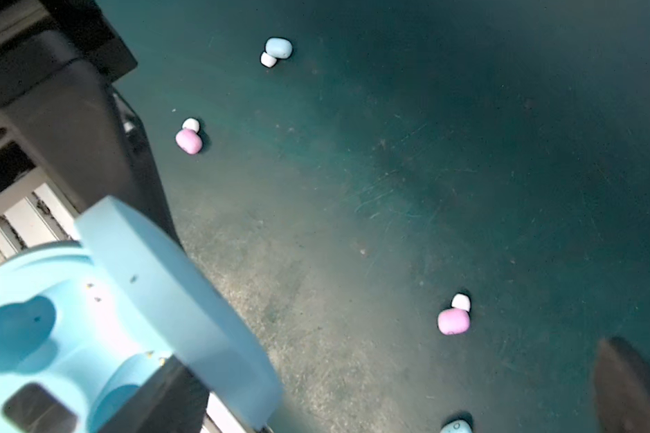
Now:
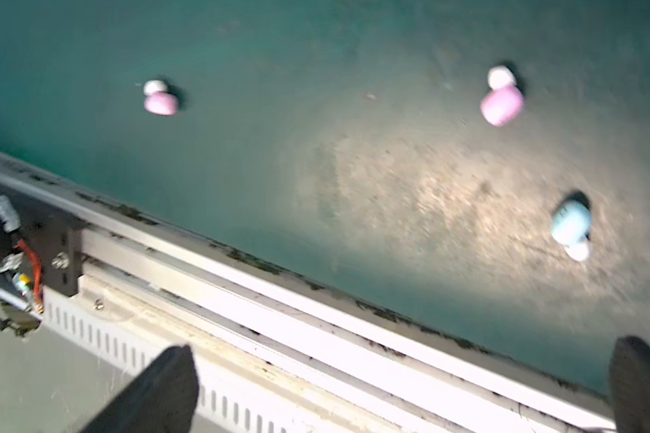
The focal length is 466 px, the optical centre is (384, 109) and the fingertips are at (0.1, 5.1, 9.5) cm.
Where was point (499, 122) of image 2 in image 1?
[446, 332]
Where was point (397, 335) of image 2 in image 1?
out of view
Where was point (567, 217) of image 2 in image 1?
[456, 432]
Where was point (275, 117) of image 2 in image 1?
[277, 215]
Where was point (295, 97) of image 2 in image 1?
[301, 212]
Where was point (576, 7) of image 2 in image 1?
[527, 288]
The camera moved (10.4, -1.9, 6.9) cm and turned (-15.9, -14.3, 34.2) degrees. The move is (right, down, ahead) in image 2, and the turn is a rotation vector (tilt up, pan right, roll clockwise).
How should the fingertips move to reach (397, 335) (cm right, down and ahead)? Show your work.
Same point in image 1: out of view, so can't triangulate
Estimated depth ≈ 29.3 cm
Right of the camera ≈ 0.8 cm
Down from the camera ≈ 13.3 cm
From the fingertips = (right, down, depth) - fingertips = (0.8, 13.3, 29.3) - (0.1, 5.1, 9.5) = (0.7, 8.2, 19.8) cm
Between the fingers? no
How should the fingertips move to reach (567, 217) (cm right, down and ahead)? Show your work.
Same point in image 1: (456, 432)
Lens distortion: small, but non-square pixels can throw off triangulation
Estimated depth ≈ 23.4 cm
Right of the camera ≈ 9.2 cm
Down from the camera ≈ 5.1 cm
From the fingertips = (right, down, depth) - fingertips = (9.2, 5.1, 23.4) - (0.1, 5.1, 9.5) = (9.1, 0.0, 13.9) cm
Between the fingers? no
